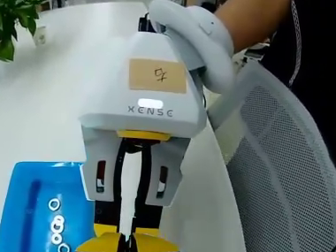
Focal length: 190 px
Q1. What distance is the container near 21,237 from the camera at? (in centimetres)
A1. 16.4

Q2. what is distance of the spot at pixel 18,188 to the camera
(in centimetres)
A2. 18.9

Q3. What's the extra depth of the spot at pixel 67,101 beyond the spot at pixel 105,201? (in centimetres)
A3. 24.2

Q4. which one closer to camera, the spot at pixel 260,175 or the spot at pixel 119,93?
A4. spot at pixel 119,93

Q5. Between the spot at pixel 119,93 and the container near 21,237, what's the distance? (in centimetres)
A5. 26.2

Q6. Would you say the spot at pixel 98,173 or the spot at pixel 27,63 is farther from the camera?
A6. spot at pixel 27,63

